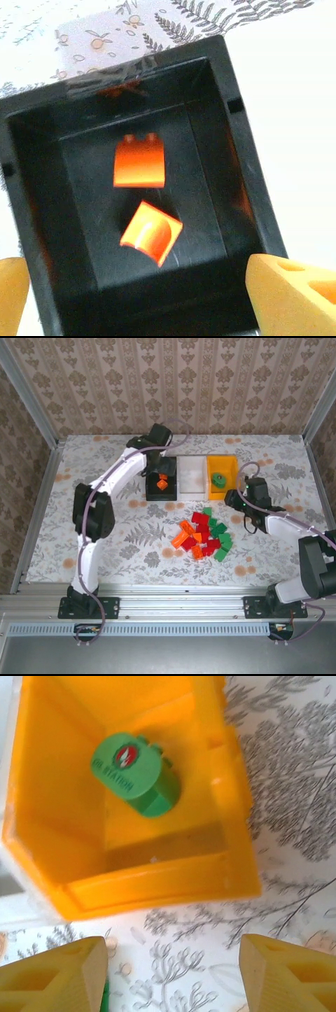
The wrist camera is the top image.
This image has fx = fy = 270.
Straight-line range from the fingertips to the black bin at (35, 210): 68 mm.
